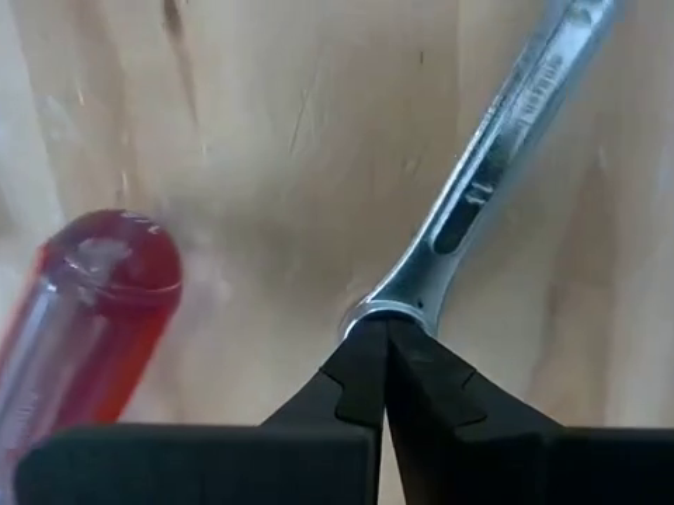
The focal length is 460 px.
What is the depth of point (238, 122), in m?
0.082
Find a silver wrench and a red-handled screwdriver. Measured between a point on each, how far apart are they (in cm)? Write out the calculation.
Silver wrench: at (485, 183), depth ≈ 8.5 cm
Red-handled screwdriver: at (77, 337), depth ≈ 8.1 cm
Difference in the image plane ≈ 7.9 cm
Depth difference = 8.5 - 8.1 = 0.4 cm
Distance = √(difference in the image plane² + depth difference²) = √(7.9² + 0.4²) = 7.9 cm
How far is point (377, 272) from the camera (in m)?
0.092
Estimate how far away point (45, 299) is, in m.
0.080
